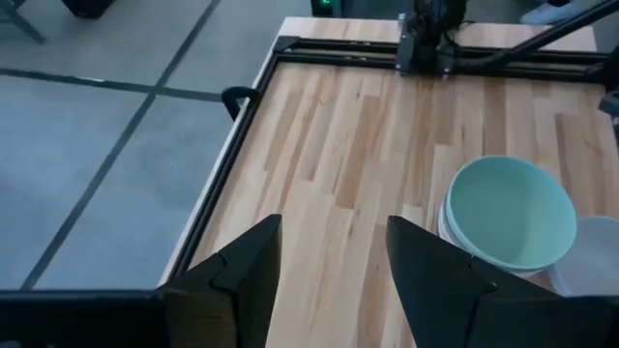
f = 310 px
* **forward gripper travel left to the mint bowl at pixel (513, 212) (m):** 0.30
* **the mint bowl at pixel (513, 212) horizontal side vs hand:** right
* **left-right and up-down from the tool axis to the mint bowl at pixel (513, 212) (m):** right by 0.28 and down by 0.14
